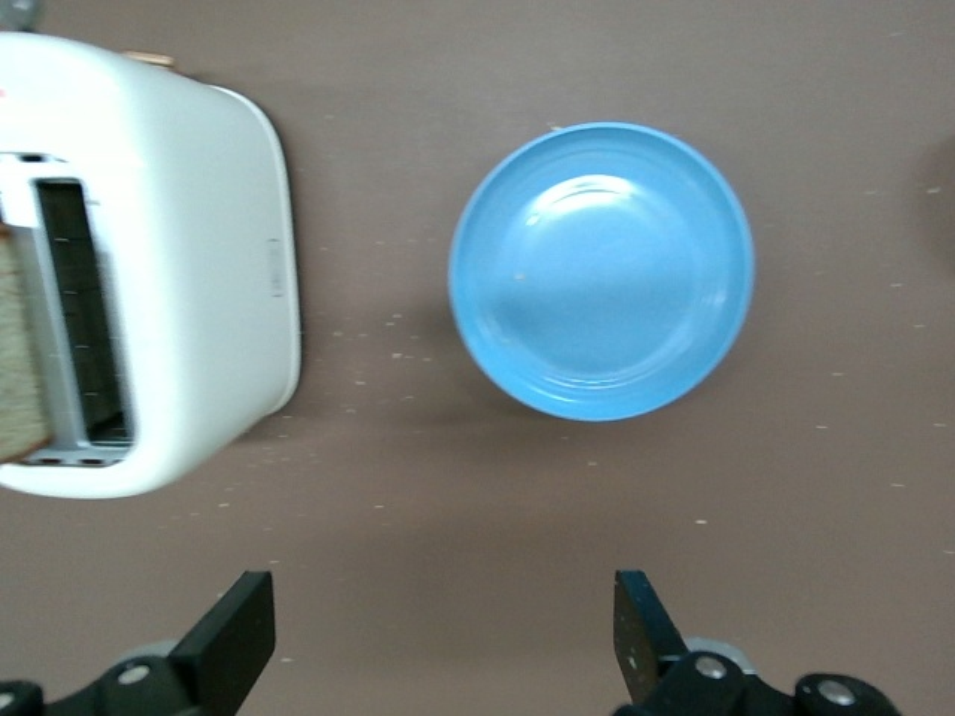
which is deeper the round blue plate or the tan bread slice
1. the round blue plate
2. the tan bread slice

1

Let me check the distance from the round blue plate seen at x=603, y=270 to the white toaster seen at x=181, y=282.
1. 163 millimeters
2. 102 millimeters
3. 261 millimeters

3

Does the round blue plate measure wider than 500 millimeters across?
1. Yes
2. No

2

